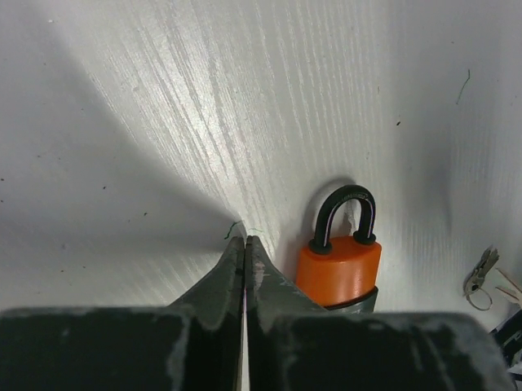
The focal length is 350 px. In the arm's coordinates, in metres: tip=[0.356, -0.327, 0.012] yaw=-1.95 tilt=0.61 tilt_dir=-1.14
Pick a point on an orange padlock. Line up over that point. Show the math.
Orange padlock: pixel (338, 260)
Where the gripper would land: (243, 238)
Gap right in the picture ≈ 0.040 m
Gap up in the picture ≈ -0.013 m
Picture right, in the arm's axes = (cos(yaw), sin(yaw)) = (cos(-1.95), sin(-1.95)) = (-0.370, -0.929)
Picture up, in the arm's axes = (-sin(yaw), cos(yaw)) = (0.929, -0.370)
Move = gap right × picture right + gap up × picture up = 0.040 × (-0.370, -0.929) + (-0.013) × (0.929, -0.370) = (-0.027, -0.032) m
Goal = tip + move = (0.356, -0.327) + (-0.027, -0.032) = (0.329, -0.359) m
Length of the move = √((-0.027)² + (-0.032)²) = 0.042 m
Lined up before moving (within 0.02 m)? 0.042 ≥ 0.02, so no
